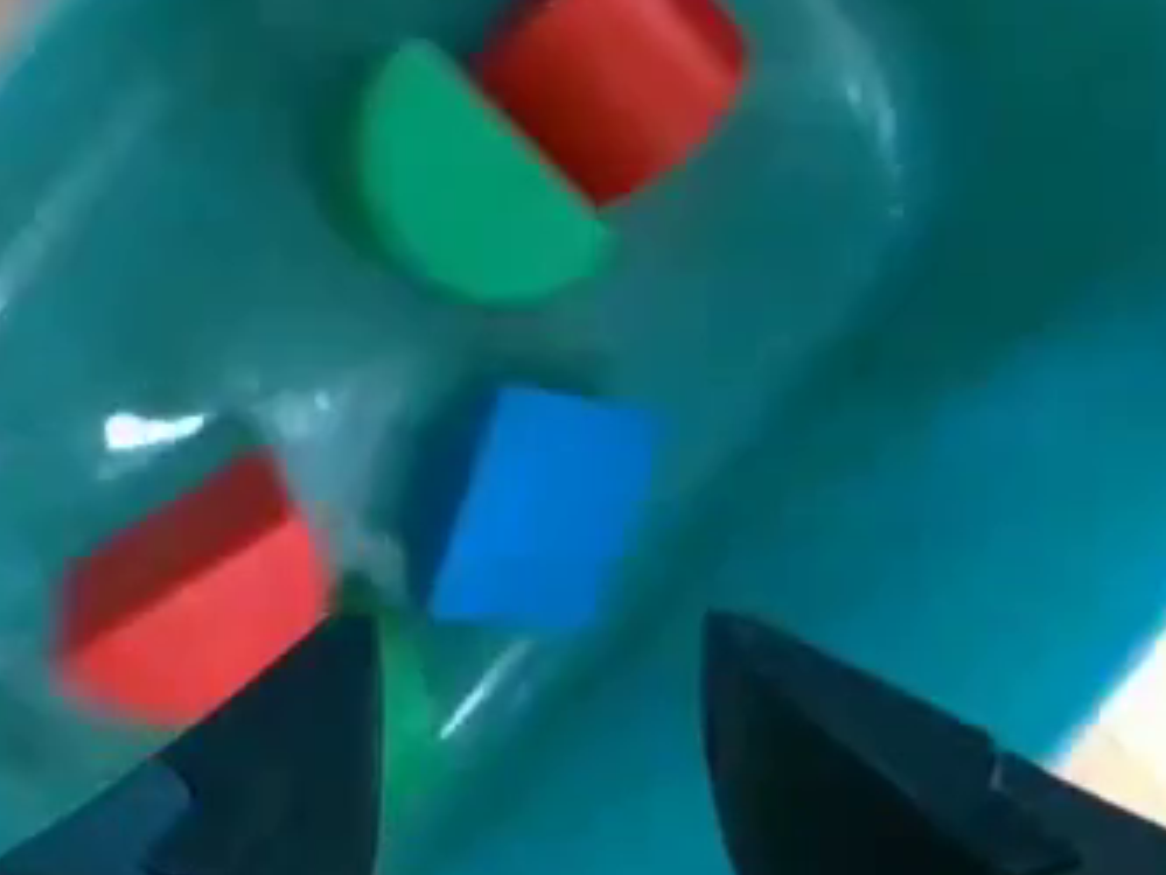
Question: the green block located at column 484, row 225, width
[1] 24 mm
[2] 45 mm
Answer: [1] 24 mm

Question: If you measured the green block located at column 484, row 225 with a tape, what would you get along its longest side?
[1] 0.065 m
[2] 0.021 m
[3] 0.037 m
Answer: [3] 0.037 m

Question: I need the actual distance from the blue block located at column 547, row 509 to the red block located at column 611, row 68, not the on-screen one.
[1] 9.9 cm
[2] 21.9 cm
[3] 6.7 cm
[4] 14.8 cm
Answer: [3] 6.7 cm

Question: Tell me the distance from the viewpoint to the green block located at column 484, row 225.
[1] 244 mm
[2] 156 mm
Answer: [2] 156 mm

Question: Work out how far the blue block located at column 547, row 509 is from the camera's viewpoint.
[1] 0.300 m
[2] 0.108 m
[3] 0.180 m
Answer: [3] 0.180 m

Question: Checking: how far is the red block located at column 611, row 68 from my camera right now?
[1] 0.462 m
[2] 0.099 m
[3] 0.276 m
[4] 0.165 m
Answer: [4] 0.165 m

